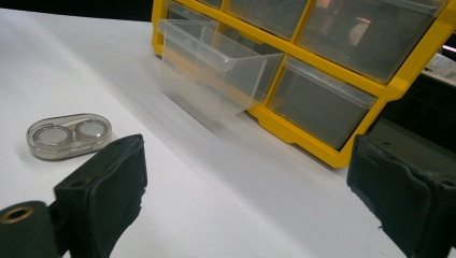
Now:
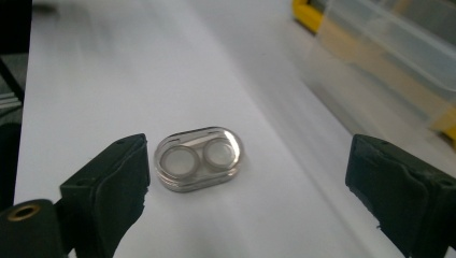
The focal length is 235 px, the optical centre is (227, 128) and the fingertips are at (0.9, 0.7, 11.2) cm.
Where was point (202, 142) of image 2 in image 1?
[75, 123]
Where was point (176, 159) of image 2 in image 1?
[50, 134]
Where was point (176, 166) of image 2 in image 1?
[49, 138]
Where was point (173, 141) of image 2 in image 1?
[47, 123]
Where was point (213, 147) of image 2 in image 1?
[84, 126]
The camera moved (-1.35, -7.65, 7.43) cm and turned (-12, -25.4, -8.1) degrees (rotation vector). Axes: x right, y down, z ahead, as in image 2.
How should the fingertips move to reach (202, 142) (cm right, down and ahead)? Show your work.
Match in image 1: (75, 123)
Lens distortion: small
With the camera's turn undone = (75, 123) rotated by (12, 25.4, 8.1) degrees = (199, 65)
Disparity in y = 65 - 142 = -77 px
Pixels from centre = 65 - 128 = -63 px
Depth = (focal length × move down - pixels from centre × move ahead) / disparity = (235 × (-7.65) - (-63) × 7.43) / (-77) = (-1797.75 - (-468.09)) / (-77) = -1329.66 / (-77) = 17.3 cm
Right of the camera = (x - centre x) × depth / focal length = (202 - 227) × 17.3 / 235 = -1.8 cm
Down from the camera = (y - centre y) × depth / focal length = (142 - 128) × 17.3 / 235 = 1.0 cm
From the fingertips = (right, down, depth) - fingertips = (-1.8, 1.0, 17.3) - (0.9, 0.7, 11.2) = (-2.7, 0.3, 6.1) cm
Would closing now pinch that exact spot? no
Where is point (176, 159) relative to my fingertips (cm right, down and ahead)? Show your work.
Match in image 1: (50, 134)
Lens distortion: small
With the camera's turn undone = (50, 134) rotated by (12, 25.4, 8.1) degrees = (180, 73)
Disparity in y = 73 - 159 = -86 px
Pixels from centre = 73 - 128 = -55 px
Depth = (focal length × move down - pixels from centre × move ahead) / disparity = (235 × (-7.65) - (-55) × 7.43) / (-86) = (-1797.75 - (-408.65)) / (-86) = -1389.1 / (-86) = 16.2 cm
Right of the camera = (x - centre x) × depth / focal length = (176 - 227) × 16.2 / 235 = -3.5 cm
Down from the camera = (y - centre y) × depth / focal length = (159 - 128) × 16.2 / 235 = 2.1 cm
From the fingertips = (right, down, depth) - fingertips = (-3.5, 2.1, 16.2) - (0.9, 0.7, 11.2) = (-4.4, 1.4, 5.0) cm
Would closing now pinch that exact spot? no
